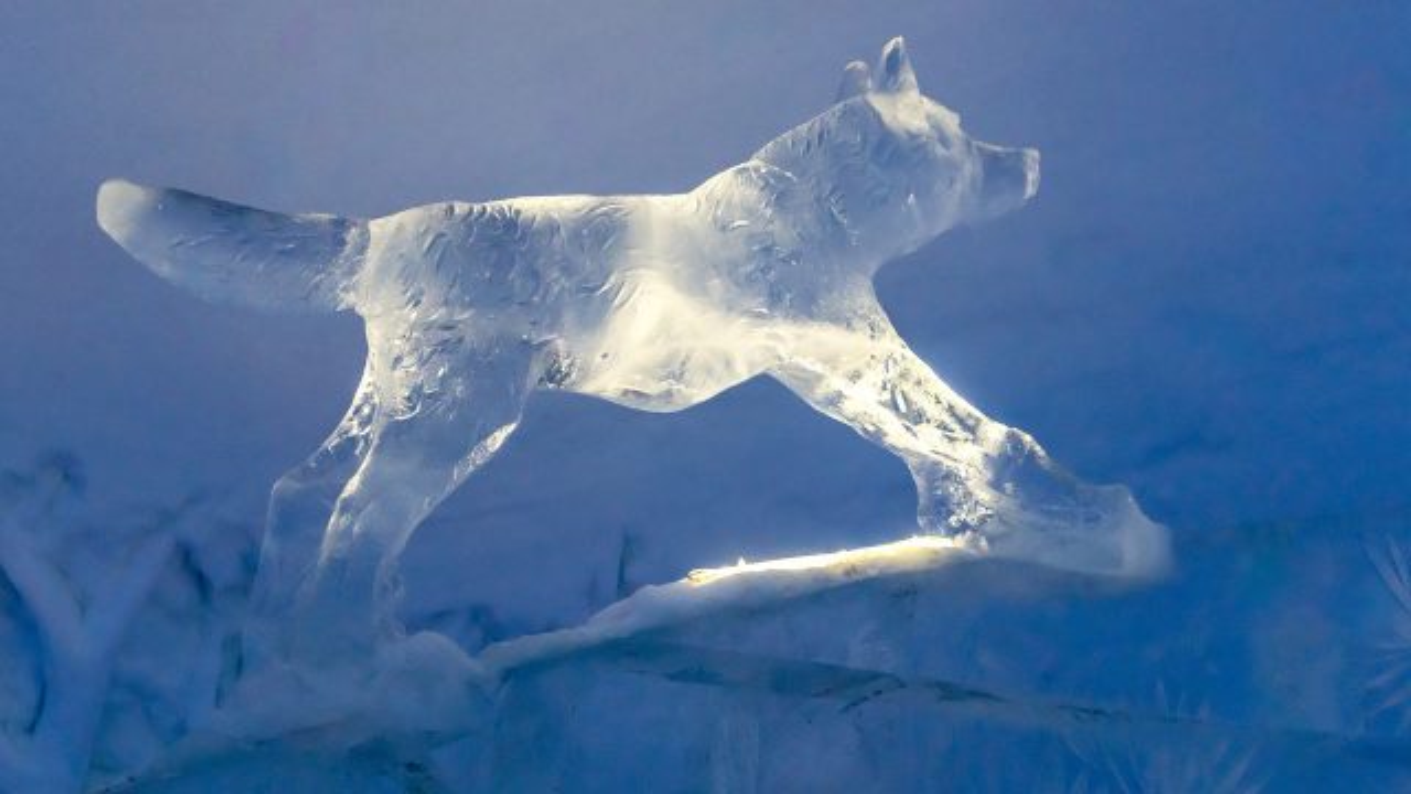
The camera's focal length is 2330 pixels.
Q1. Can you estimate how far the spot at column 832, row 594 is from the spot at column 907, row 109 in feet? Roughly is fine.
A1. 2

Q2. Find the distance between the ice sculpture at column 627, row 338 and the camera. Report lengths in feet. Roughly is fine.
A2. 10

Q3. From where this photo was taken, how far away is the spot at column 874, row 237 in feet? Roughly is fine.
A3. 11

